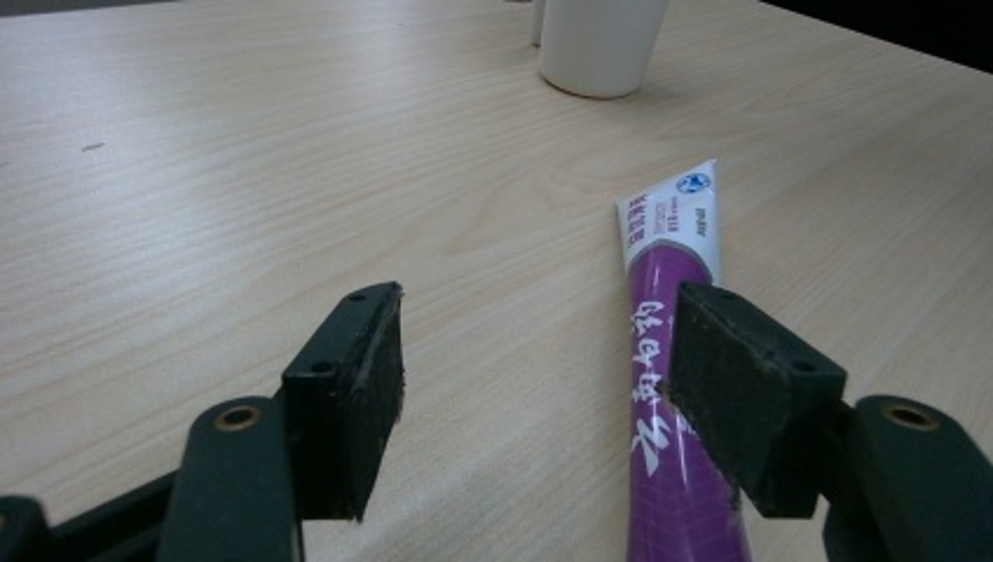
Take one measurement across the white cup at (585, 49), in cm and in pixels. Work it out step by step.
Actual size ≈ 6.7 cm
Edge pixels: (542, 49), (652, 49)
Size in the image = 652 − 542 = 110 px
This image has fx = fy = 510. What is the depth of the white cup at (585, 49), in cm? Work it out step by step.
Distance from the camera = focal length × actual size / size in the image = 510 × 6.7 / 110 = 31.1 cm
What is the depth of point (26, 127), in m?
0.234
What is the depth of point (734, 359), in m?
0.078
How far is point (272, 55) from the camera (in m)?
0.319
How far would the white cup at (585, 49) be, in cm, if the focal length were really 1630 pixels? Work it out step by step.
Distance from the camera = focal length × actual size / size in the image = 1630 × 6.7 / 110 = 99.3 cm
